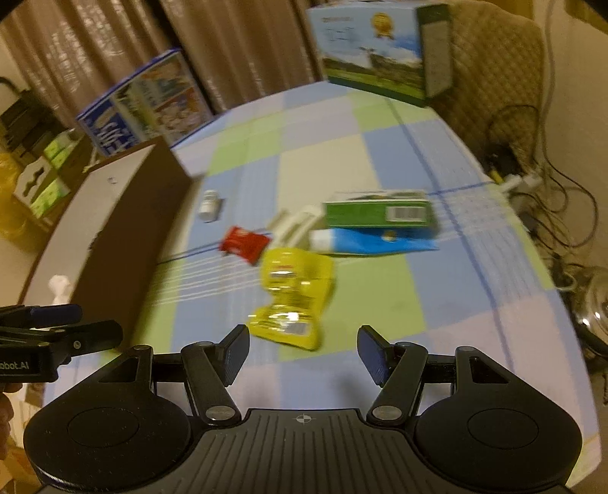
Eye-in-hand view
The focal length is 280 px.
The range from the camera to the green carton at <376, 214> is 291 millimetres.
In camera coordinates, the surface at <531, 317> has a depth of 214 millimetres.
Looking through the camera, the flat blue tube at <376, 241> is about 308 millimetres away.
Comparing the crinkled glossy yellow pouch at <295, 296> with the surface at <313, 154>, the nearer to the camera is the crinkled glossy yellow pouch at <295, 296>.
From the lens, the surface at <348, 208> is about 297 millimetres away.
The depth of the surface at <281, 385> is 256 millimetres.
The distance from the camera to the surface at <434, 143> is 380 millimetres.
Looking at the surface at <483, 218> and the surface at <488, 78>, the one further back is the surface at <488, 78>.
